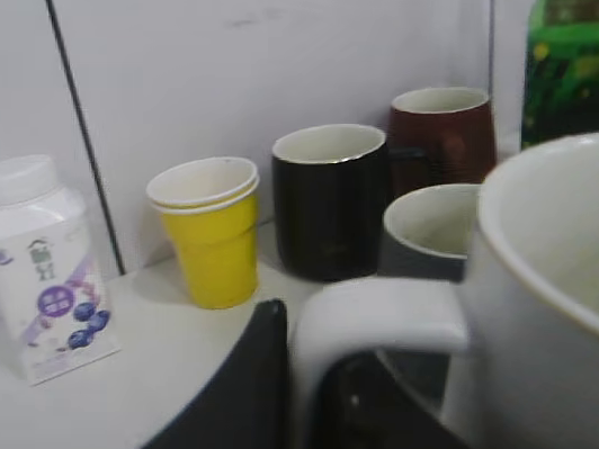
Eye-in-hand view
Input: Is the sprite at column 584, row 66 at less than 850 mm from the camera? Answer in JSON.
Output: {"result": true}
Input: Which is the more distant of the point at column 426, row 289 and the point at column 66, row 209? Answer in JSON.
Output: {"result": "point at column 66, row 209"}
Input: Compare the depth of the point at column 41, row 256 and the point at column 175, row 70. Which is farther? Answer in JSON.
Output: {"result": "point at column 175, row 70"}
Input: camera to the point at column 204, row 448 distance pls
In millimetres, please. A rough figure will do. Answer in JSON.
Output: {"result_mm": 69}
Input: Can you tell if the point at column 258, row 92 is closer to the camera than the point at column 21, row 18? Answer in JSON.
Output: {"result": false}
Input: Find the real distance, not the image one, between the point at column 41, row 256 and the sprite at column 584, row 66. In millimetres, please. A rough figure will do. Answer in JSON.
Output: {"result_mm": 401}
